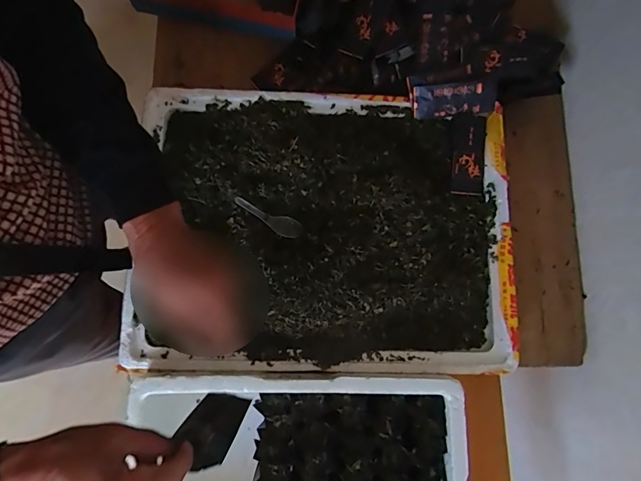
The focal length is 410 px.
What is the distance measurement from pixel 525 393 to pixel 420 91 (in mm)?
618

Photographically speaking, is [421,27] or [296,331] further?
[421,27]

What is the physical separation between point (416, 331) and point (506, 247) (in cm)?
19.8

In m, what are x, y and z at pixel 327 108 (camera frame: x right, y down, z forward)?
(0.011, -0.222, 0.682)

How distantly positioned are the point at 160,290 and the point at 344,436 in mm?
360

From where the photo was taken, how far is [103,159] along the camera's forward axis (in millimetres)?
399

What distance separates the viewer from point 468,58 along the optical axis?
69.0cm

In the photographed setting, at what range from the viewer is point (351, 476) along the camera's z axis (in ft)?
1.838

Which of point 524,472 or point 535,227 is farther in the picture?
point 524,472

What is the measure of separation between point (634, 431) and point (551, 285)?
0.771ft

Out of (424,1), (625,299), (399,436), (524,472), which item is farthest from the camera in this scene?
(524,472)

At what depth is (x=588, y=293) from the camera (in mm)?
689

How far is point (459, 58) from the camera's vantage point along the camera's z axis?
0.679 meters

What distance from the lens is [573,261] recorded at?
0.709 metres

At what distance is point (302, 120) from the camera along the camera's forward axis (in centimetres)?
66.9

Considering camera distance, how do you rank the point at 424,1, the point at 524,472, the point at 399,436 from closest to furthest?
the point at 399,436 → the point at 424,1 → the point at 524,472

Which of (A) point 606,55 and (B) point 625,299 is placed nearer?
(B) point 625,299

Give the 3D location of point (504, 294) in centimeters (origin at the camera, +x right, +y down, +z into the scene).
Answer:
(29.0, 8.5, 63.9)

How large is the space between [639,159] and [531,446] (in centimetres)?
56.9

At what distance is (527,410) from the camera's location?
810 millimetres

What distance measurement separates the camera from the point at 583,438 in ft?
2.282

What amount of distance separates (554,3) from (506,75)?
0.706ft

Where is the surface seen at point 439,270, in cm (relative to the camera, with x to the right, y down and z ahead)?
(18.9, 4.7, 64.2)
